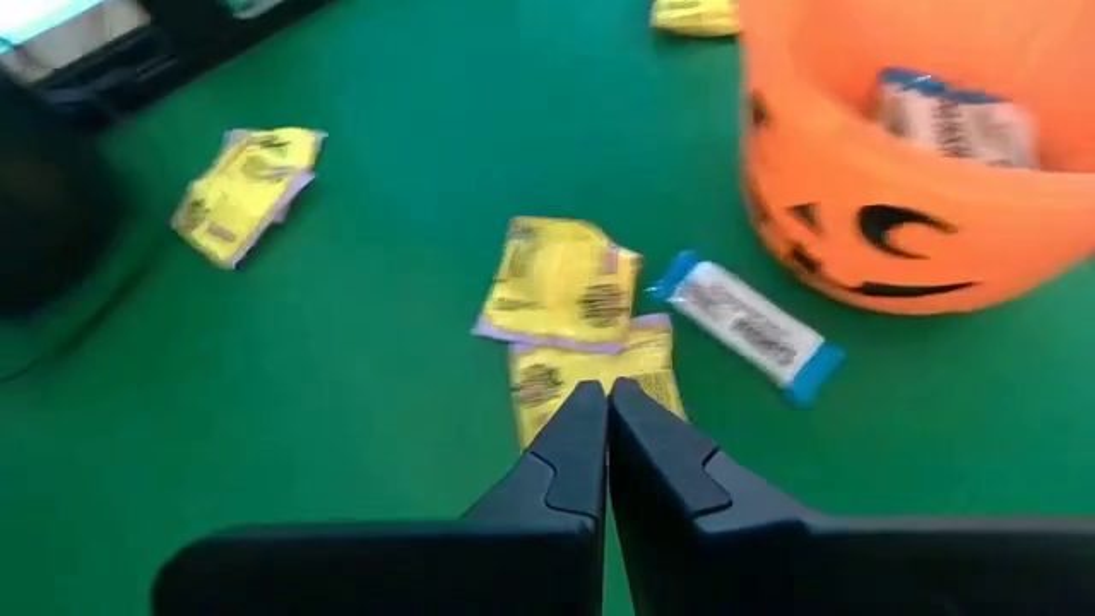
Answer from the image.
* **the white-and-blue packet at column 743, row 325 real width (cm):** 3.2
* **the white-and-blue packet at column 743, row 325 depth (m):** 0.275
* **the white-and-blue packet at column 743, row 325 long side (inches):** 3.7
